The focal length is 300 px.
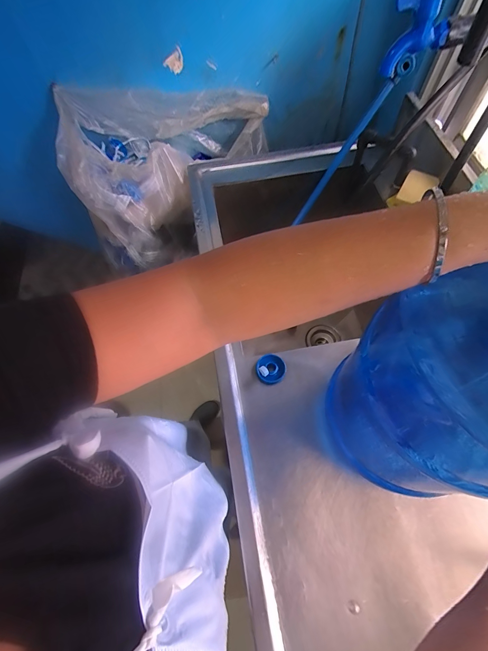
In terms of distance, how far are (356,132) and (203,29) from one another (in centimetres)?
46.0

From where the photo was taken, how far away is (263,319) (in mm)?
233

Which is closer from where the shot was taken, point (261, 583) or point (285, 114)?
point (261, 583)

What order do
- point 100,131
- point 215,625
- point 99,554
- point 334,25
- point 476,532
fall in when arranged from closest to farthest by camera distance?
point 99,554 < point 215,625 < point 476,532 < point 334,25 < point 100,131

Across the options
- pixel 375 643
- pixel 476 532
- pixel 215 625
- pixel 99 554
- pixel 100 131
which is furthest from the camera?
pixel 100 131

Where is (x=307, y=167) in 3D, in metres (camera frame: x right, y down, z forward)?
(0.182, -0.429, 0.889)

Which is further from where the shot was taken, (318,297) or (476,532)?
(476,532)

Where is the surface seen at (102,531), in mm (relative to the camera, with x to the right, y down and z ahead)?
(-96, 142, 186)

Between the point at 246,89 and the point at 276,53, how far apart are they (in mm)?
124

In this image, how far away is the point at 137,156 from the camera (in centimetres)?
96.3

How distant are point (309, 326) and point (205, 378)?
113.8cm

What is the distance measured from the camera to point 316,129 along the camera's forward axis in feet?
3.331

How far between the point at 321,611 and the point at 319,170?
0.973m

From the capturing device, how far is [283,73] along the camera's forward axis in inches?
37.36

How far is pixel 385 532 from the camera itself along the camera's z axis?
0.426 metres

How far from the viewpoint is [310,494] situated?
462 mm

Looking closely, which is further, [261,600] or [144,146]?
[144,146]

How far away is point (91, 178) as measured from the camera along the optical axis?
86.5cm

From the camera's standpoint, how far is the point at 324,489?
18.32 inches

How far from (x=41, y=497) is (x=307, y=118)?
1155mm

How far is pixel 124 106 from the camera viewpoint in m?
0.938

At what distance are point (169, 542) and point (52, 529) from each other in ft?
0.369

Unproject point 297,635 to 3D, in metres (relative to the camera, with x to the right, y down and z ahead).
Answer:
(0.078, 0.456, 0.378)
